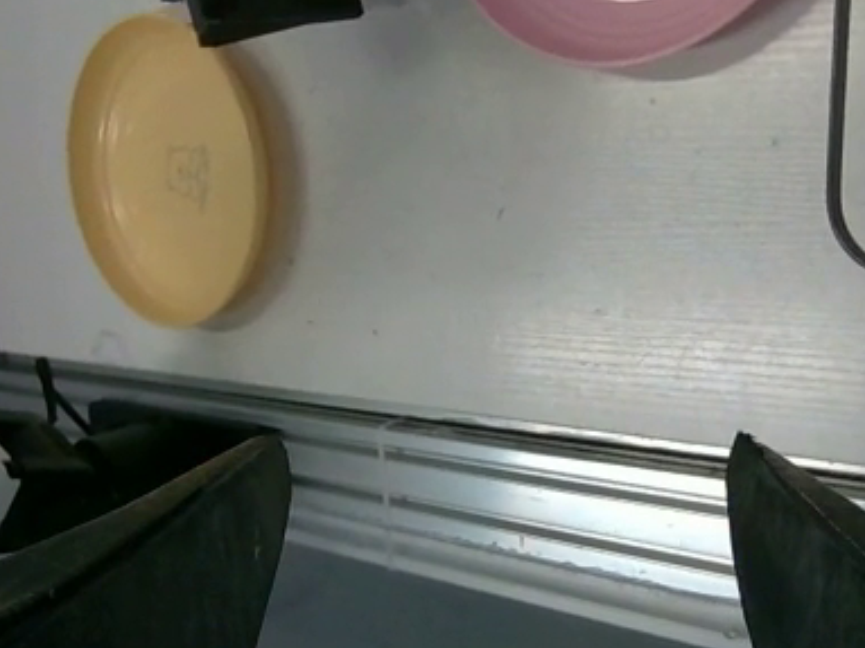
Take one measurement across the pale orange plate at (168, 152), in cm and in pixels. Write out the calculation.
Actual span ≈ 19.8 cm
Edges: (140, 16), (196, 323)
Apparent span = √((196 - 140)² + (323 - 16)²) = 312 px
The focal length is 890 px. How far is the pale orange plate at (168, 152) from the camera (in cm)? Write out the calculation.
Distance = focal length · actual span / apparent span = 890 · 19.8 / 312 = 56.5 cm
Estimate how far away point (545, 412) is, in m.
0.47
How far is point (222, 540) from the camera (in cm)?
12.1
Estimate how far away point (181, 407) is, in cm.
63.5
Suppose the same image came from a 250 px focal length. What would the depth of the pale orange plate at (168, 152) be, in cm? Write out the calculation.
Distance = focal length · actual span / apparent span = 250 · 19.8 / 312 = 15.9 cm
